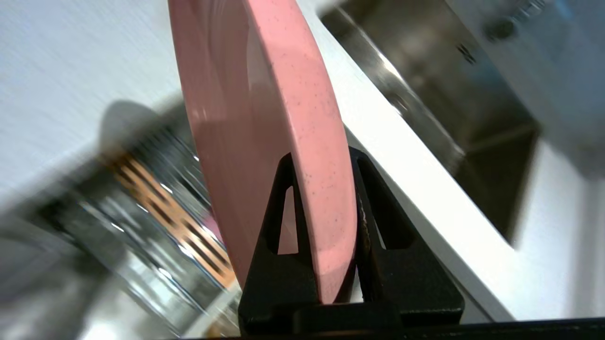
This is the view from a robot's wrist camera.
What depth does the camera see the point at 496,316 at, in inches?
Roughly 21.1 inches.

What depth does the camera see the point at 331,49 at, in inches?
Roughly 20.6 inches.

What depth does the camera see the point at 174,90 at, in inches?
Roughly 14.7 inches.

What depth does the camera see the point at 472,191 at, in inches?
Roughly 29.4 inches.

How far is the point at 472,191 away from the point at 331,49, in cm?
Close to 50.0 centimeters.

